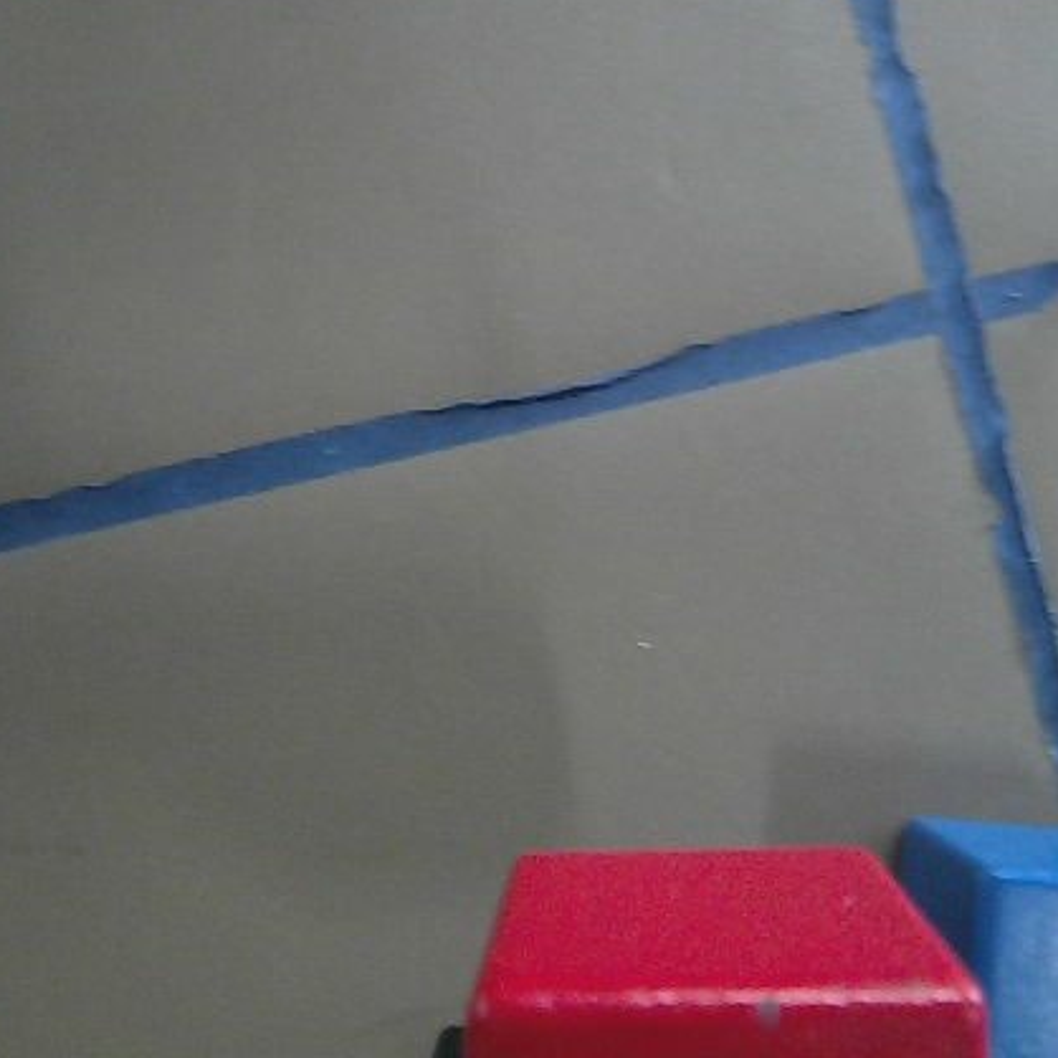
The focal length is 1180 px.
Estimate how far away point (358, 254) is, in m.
0.251
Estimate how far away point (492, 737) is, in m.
0.239
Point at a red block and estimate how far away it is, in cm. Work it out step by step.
Position in the image: (626, 955)
Endpoints: (489, 952), (950, 952)
Size in pixels = 950 - 489 = 461 px
True size ≈ 5.1 cm
Distance from the camera = focal length · true size / size in pixels = 1180 · 5.1 / 461 = 13.1 cm
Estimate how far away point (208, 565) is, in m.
0.241
